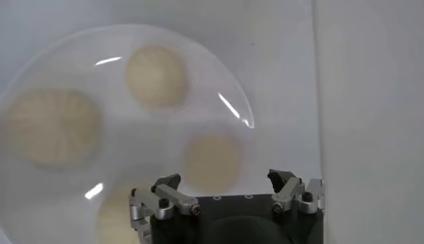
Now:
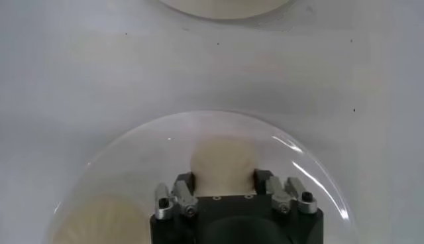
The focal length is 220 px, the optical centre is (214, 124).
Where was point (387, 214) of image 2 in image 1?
[275, 114]
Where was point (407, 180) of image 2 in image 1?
[287, 93]
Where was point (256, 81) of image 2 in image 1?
[186, 13]
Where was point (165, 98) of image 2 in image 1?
[107, 15]
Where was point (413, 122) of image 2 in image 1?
[292, 56]
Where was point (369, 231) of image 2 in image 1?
[265, 125]
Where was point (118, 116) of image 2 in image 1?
[60, 24]
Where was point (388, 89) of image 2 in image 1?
[277, 32]
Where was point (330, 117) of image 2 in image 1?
[240, 46]
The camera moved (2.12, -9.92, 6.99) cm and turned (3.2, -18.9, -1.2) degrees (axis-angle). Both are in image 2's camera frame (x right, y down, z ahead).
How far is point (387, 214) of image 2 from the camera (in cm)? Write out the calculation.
Match in image 1: (275, 114)
Lens distortion: small
Without the rotation = (275, 114) rotated by (-3.2, 18.9, 1.2) degrees = (365, 128)
Parallax in y = 128 - 214 = -86 px
Pixels from centre = 128 - 124 = 4 px
Depth = (focal length * move down - pixels from centre * move ahead) / parallax = (220 * (-9.92) - 4 * 6.99) / (-86) = (-2182.4 - 27.96) / (-86) = -2210.36 / (-86) = 25.7 cm
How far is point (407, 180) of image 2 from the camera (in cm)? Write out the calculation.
Match in image 1: (287, 93)
Lens distortion: small
Without the rotation = (287, 93) rotated by (-3.2, 18.9, 1.2) degrees = (381, 104)
Parallax in y = 104 - 180 = -76 px
Pixels from centre = 104 - 124 = -20 px
Depth = (focal length * move down - pixels from centre * move ahead) / parallax = (220 * (-9.92) - (-20) * 6.99) / (-76) = (-2182.4 - (-139.8)) / (-76) = -2042.6 / (-76) = 26.9 cm
